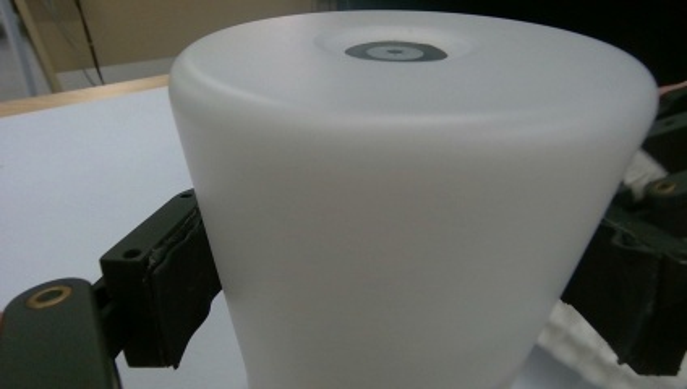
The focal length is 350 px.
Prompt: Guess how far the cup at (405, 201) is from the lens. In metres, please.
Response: 0.044 m

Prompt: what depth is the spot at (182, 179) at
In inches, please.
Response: 9.6 in

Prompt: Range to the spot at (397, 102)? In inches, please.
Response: 1.7 in

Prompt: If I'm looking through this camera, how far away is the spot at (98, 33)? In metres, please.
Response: 1.263 m

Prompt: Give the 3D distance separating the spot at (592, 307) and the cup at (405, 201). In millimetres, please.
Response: 63 mm

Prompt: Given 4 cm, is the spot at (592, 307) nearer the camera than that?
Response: no

